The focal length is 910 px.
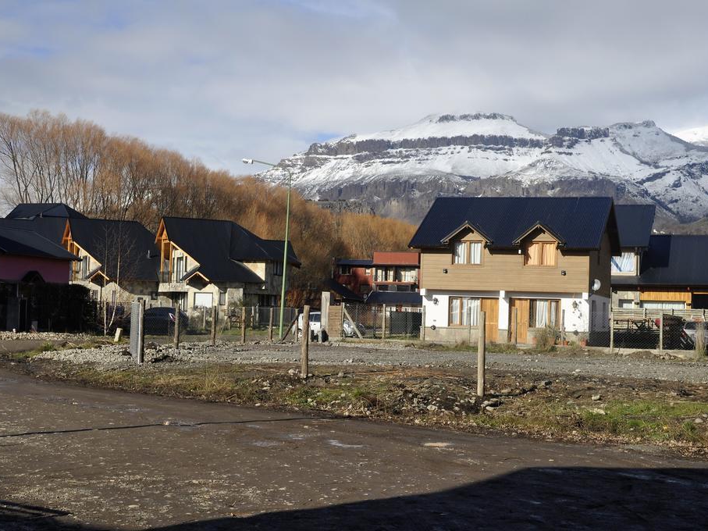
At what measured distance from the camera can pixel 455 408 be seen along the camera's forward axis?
17607 millimetres

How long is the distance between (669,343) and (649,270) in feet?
67.7

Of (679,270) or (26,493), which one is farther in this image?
(679,270)

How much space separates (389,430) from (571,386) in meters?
6.18

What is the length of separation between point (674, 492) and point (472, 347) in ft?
89.4

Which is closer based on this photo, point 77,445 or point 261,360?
point 77,445

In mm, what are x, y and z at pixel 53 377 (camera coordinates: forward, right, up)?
(24401, -8066, -3007)

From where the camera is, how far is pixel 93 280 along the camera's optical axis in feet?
249

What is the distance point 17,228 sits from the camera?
6391cm

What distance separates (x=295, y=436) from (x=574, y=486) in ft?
16.0

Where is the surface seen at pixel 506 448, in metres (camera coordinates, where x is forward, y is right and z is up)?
(13.67, 2.29, -2.75)

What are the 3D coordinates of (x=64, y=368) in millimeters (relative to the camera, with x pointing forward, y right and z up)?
(26167, -8335, -2955)

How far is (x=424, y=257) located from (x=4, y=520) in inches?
1648

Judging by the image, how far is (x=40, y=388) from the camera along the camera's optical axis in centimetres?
2092

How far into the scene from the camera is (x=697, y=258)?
6138cm

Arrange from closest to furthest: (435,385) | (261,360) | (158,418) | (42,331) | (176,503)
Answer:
(176,503) < (158,418) < (435,385) < (261,360) < (42,331)

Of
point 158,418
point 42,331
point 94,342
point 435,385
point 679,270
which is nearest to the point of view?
point 158,418

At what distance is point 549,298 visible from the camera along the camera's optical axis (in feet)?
155

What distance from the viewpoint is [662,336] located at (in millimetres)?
35890

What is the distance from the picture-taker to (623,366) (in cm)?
2810

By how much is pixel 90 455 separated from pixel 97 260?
66.2 metres

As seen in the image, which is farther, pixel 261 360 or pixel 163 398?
pixel 261 360

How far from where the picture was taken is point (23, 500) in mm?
9372
